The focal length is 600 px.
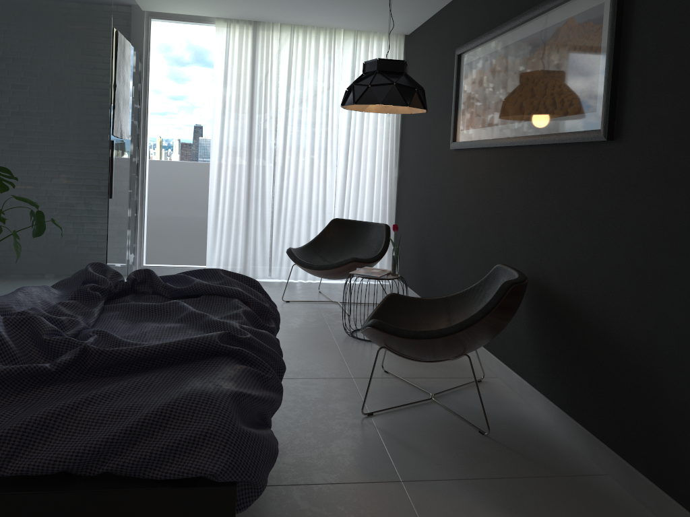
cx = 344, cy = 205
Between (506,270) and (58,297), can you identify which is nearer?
(58,297)

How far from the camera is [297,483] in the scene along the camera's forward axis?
7.18 ft

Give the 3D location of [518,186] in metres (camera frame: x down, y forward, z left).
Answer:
(-0.11, 3.30, -0.96)

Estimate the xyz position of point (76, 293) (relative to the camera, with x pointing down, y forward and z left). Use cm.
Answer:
(37, 251, 113)

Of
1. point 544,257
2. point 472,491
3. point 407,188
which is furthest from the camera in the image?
point 407,188

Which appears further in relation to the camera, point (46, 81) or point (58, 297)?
point (46, 81)

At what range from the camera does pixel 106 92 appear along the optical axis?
4.42 m

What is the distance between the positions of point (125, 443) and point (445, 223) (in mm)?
3258

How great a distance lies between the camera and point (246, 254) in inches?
227

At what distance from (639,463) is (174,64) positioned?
16.3 ft

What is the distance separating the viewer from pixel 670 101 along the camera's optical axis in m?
2.13

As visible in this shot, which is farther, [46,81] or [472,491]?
[46,81]

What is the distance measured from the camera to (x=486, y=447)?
8.39 feet

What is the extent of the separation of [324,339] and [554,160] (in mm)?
1944

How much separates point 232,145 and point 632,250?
4.12 meters

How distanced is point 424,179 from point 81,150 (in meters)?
2.72

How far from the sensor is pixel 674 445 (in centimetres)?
204

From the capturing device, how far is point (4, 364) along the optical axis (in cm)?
180

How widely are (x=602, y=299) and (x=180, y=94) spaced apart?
4.42 metres

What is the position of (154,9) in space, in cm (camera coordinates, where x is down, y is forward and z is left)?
(-176, 535, 171)

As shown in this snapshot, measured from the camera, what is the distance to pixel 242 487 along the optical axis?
160cm

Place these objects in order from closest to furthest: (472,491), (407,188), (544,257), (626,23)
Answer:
1. (472,491)
2. (626,23)
3. (544,257)
4. (407,188)

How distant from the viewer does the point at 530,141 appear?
10.2ft
